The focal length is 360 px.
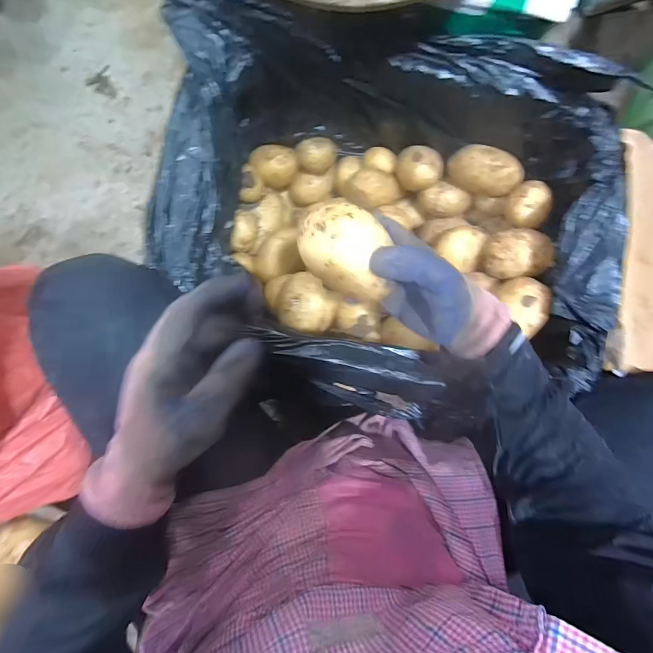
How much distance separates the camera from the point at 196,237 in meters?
0.368

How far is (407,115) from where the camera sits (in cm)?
46.1

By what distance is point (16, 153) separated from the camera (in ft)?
2.278

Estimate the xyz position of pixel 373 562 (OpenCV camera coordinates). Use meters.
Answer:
(0.044, 0.217, 0.331)

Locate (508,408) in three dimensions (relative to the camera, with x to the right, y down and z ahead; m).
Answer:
(0.152, 0.068, 0.291)

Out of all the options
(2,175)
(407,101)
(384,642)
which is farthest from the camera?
(2,175)

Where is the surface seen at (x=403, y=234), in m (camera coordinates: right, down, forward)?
(0.071, -0.084, 0.321)

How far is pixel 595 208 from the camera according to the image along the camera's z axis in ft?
1.285

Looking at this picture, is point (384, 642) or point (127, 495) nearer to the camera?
point (127, 495)

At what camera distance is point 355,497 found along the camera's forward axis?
0.369 metres

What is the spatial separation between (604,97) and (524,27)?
2.056 feet

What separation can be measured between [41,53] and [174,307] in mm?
860

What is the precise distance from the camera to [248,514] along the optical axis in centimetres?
35.2

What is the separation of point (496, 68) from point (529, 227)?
204mm

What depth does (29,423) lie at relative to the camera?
0.381m

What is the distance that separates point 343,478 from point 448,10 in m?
0.543

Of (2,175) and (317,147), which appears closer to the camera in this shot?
(317,147)

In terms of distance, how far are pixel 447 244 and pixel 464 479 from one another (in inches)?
12.60

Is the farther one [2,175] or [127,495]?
[2,175]

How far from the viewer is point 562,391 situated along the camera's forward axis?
28.4cm

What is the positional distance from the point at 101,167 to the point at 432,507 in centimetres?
81.6

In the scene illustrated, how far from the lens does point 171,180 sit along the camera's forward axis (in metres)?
0.368

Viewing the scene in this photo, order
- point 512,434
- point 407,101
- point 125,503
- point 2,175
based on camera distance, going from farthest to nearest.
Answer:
point 2,175
point 407,101
point 512,434
point 125,503
